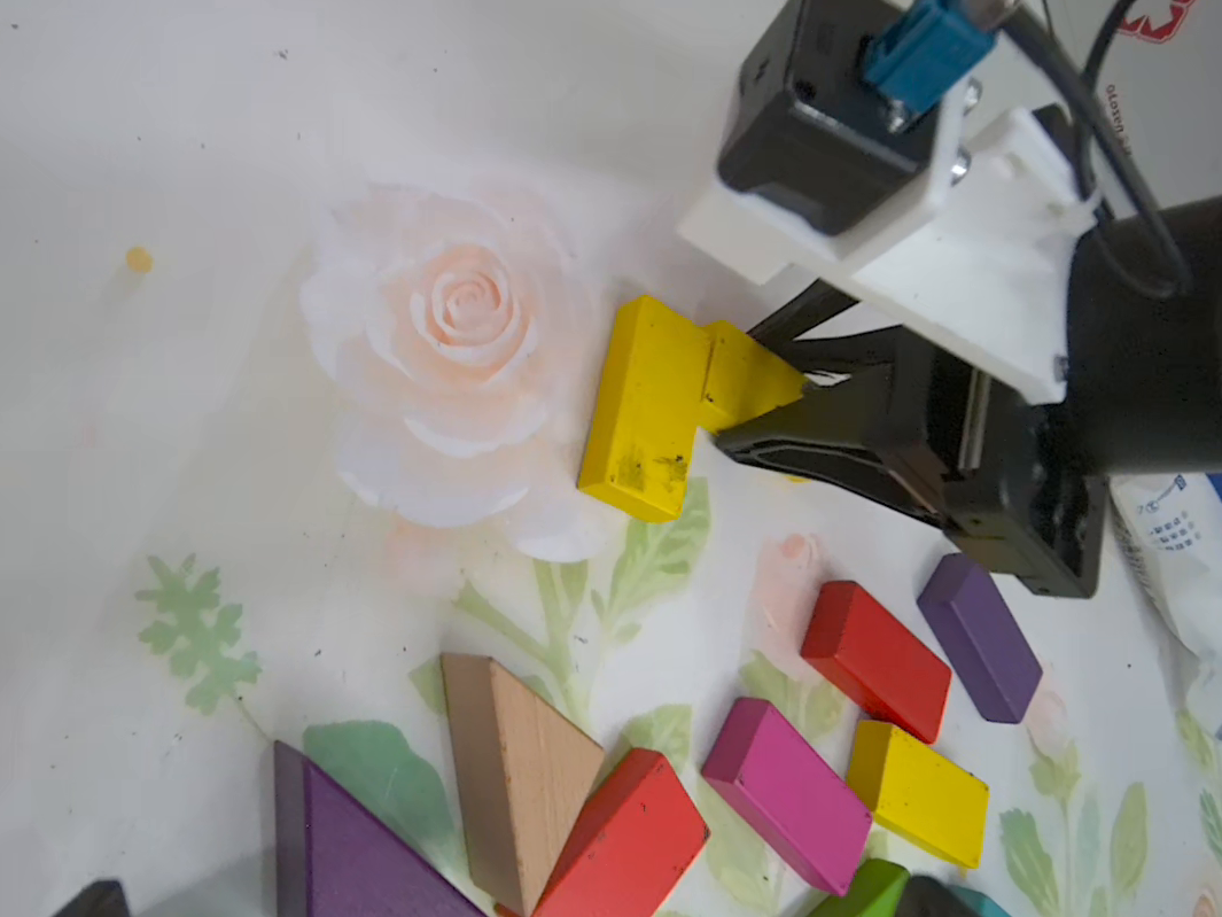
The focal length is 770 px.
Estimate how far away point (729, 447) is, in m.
0.263
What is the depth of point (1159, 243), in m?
0.164
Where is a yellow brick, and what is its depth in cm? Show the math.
Location: (924, 797)
Opposite edges: (896, 834), (941, 754)
Size in the image = sqrt((941 - 896)^2 + (834 - 754)^2) = 92 px
True size: about 3.4 cm
Distance from the camera = focal length * true size / size in the image = 770 * 3.4 / 92 = 28.5 cm
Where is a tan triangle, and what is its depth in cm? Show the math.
Location: (526, 759)
Opposite edges: (458, 789), (598, 771)
Size in the image = sqrt((598 - 458)^2 + (789 - 771)^2) = 141 px
True size: about 3.7 cm
Distance from the camera = focal length * true size / size in the image = 770 * 3.7 / 141 = 20.2 cm
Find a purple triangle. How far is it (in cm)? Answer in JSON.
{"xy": [365, 898], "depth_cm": 16.2}
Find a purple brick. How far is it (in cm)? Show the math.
Location: (962, 601)
Opposite edges: (940, 565), (1023, 716)
Size in the image = sqrt((1023 - 940)^2 + (716 - 565)^2) = 172 px
True size: about 6.7 cm
Distance from the camera = focal length * true size / size in the image = 770 * 6.7 / 172 = 30.0 cm
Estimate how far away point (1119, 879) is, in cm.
35.8
